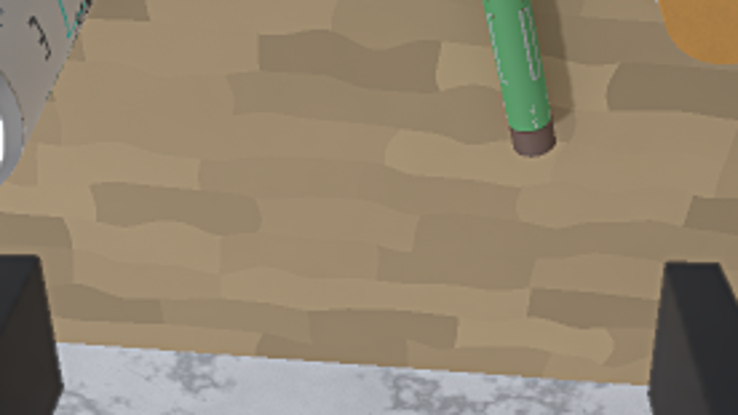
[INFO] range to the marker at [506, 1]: 15.5 in
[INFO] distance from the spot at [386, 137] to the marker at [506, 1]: 3.3 in
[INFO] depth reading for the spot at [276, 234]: 19.2 in
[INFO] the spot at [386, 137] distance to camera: 17.8 in
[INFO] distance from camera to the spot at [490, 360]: 20.9 in
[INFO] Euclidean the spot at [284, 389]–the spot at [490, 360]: 3.8 in
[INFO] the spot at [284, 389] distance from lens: 21.7 in
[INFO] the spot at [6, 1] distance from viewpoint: 12.3 in
